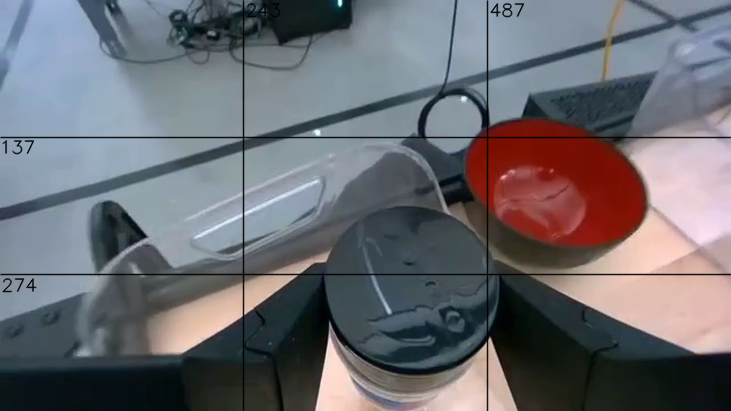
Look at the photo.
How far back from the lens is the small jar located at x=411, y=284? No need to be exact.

8 cm

